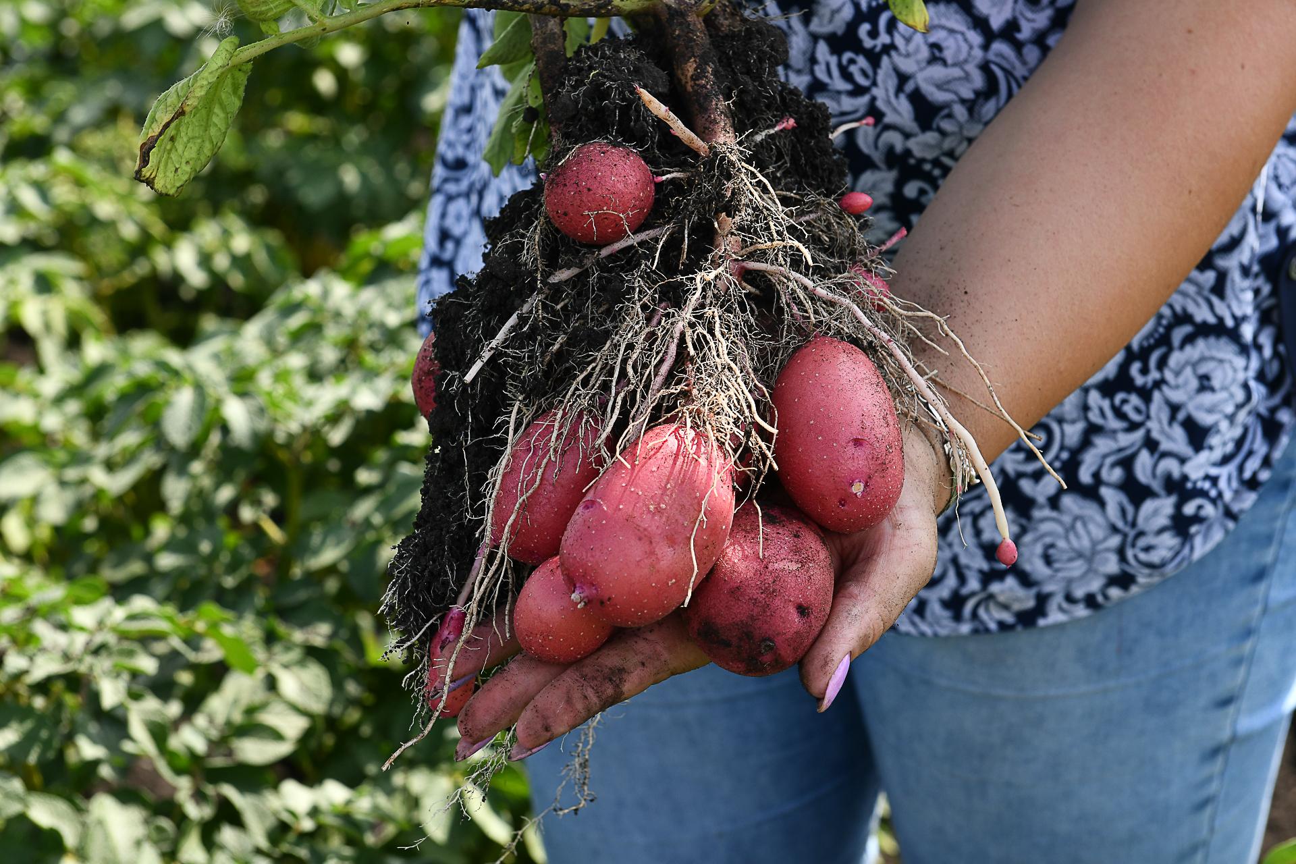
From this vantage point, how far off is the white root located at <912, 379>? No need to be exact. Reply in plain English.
It's about 22 inches away.
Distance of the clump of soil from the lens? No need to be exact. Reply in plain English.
23 inches.
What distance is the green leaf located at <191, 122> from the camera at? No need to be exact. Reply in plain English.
Roughly 23 inches from the viewpoint.
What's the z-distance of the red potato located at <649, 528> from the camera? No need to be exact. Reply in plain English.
21 inches, roughly.
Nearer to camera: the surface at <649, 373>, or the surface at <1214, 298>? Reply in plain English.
The surface at <649, 373>, I think.
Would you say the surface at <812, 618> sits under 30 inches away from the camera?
Yes.
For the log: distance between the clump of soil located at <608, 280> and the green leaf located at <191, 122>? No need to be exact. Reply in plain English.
Best guess: 6 inches.
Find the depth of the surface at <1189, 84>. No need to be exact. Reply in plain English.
Its depth is about 22 inches.
